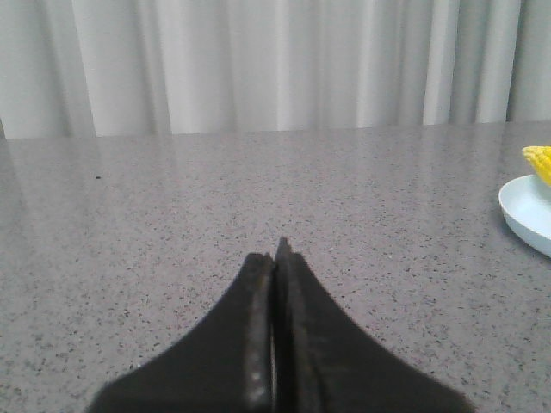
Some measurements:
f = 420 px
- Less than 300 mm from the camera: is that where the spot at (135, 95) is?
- no
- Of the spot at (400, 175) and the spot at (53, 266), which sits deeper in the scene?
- the spot at (400, 175)
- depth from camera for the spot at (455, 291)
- approx. 279 mm
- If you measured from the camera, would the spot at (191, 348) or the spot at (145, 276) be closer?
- the spot at (191, 348)
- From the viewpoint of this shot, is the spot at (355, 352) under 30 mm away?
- no
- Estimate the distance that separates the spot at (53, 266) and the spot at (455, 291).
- approx. 295 mm
